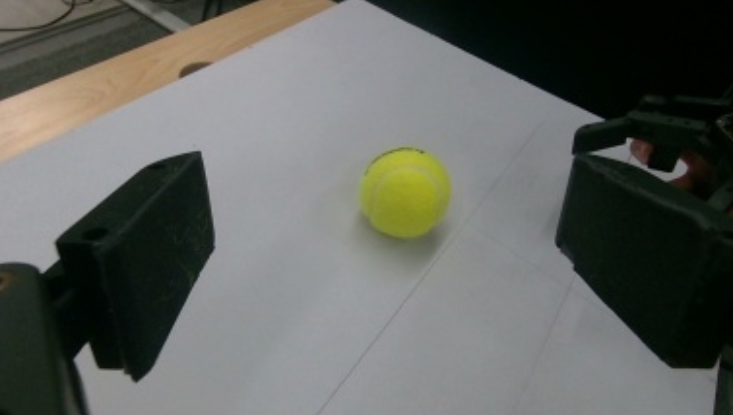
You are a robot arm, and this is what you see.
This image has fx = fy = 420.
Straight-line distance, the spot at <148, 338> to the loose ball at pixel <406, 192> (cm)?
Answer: 22.3 cm.
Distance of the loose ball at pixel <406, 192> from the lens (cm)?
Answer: 28.4 cm.
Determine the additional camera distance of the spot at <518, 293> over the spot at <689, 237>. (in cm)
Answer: 24.5 cm.
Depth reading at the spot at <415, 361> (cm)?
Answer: 26.6 cm.
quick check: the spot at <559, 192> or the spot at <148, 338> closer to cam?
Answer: The spot at <148, 338>.
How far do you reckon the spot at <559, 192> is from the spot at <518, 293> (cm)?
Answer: 13.1 cm.
